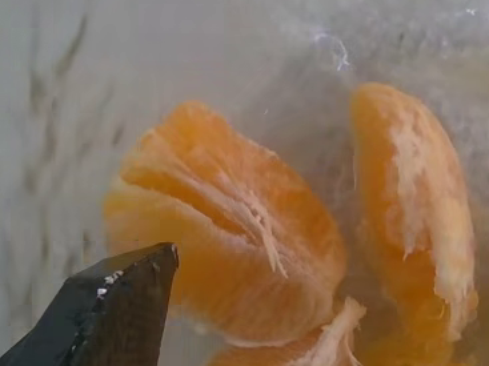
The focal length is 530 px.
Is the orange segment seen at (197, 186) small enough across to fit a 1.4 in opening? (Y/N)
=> N
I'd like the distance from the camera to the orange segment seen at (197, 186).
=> Around 4.0 in.
